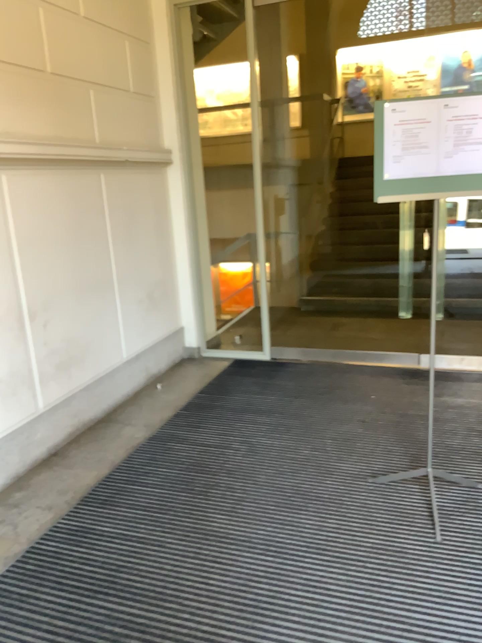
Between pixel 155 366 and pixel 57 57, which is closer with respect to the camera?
pixel 57 57

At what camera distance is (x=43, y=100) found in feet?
10.2

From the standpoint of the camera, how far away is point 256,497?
268cm

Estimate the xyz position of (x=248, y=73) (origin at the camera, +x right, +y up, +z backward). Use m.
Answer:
(0.07, 1.92, -4.28)

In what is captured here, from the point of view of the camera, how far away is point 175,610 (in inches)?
78.2

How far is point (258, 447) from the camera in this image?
3182 millimetres

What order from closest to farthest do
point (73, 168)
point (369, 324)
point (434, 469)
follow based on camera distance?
point (434, 469) < point (73, 168) < point (369, 324)

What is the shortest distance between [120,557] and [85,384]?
5.00 ft

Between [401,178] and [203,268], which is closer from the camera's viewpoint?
[401,178]

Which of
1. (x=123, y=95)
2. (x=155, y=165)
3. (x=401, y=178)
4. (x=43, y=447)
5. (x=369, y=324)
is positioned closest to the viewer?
(x=401, y=178)

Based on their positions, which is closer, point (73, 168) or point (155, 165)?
point (73, 168)

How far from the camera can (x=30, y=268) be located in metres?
3.03

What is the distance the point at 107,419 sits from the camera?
367cm

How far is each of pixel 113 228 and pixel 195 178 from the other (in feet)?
3.69

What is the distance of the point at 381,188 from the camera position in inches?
89.7

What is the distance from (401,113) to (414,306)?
2.39 metres

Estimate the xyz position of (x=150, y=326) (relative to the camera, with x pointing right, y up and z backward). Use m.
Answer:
(-0.74, -0.10, -4.45)

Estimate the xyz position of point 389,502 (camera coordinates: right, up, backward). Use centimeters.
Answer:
(71, -90, -257)

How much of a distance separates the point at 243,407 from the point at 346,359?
1.19m

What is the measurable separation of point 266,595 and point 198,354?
3.02 m

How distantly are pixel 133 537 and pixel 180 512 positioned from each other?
0.26m

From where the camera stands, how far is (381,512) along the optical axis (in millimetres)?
2500

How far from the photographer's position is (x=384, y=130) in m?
2.20
